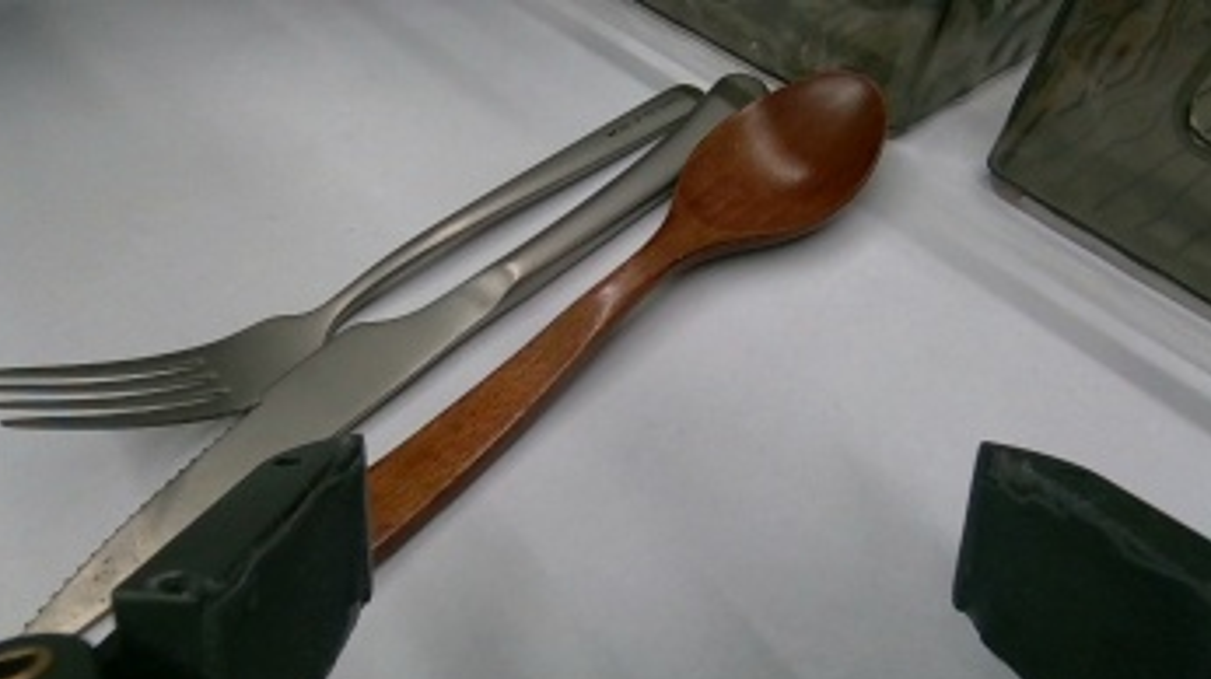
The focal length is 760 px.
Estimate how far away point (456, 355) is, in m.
0.169
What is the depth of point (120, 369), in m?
0.163
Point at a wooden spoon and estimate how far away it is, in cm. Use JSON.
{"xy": [782, 166], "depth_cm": 18.3}
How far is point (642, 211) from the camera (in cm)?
19.4
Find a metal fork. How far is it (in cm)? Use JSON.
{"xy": [197, 383], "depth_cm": 16.0}
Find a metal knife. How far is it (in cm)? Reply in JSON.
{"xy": [379, 355], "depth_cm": 16.4}
